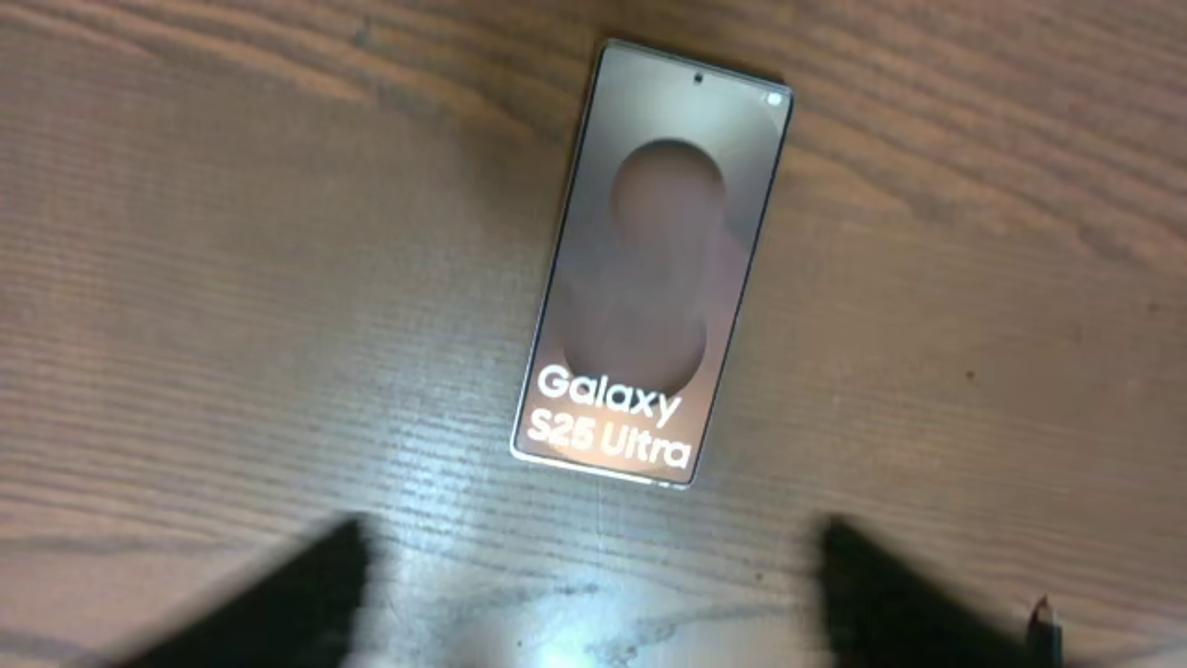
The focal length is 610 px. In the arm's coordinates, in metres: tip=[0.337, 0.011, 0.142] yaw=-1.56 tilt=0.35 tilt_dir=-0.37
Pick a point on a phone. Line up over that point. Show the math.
Phone: at (687, 119)
Spot straight below the gripper: (547, 371)
Error right in the image ≈ 0.052 m
Error up in the image ≈ 0.095 m
Image right, in the arm's axes = (cos(yaw), sin(yaw)) = (cos(-1.56), sin(-1.56)) = (0.011, -1.000)
Image up, in the arm's axes = (-sin(yaw), cos(yaw)) = (1.000, 0.011)
Move = error right × image right + error up × image up = 0.052 × (0.011, -1.000) + 0.095 × (1.000, 0.011) = (0.096, -0.051) m
Goal = tip + move = (0.337, 0.011) + (0.096, -0.051) = (0.433, -0.040) m
Length of the move = √(0.096² + (-0.051)²) = 0.109 m
Lined up already (within 0.02 m)? 0.109 ≥ 0.02, so no
